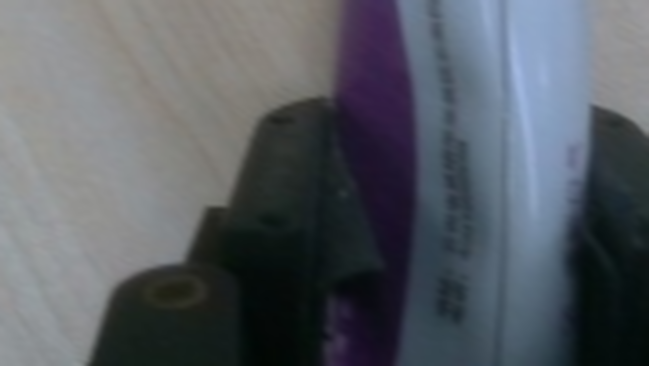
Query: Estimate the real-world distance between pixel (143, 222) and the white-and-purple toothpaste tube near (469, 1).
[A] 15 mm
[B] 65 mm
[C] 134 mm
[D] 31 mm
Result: [B]
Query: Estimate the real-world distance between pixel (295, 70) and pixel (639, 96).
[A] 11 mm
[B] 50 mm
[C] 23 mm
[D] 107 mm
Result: [B]
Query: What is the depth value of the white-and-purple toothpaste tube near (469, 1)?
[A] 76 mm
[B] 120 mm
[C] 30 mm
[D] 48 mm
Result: [A]
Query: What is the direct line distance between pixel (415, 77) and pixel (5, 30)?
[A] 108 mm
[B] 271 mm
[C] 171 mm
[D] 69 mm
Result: [D]
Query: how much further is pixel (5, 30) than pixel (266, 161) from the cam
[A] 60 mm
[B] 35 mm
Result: [B]
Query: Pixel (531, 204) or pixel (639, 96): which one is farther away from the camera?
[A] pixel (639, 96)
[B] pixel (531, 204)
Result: [A]
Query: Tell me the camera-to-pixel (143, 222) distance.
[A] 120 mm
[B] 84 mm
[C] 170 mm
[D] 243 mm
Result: [A]
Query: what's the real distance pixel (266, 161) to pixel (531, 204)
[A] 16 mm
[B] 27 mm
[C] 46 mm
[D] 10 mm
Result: [B]
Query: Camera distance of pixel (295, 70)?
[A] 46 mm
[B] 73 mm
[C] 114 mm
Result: [C]
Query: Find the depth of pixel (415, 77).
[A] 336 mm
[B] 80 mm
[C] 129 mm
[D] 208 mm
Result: [B]
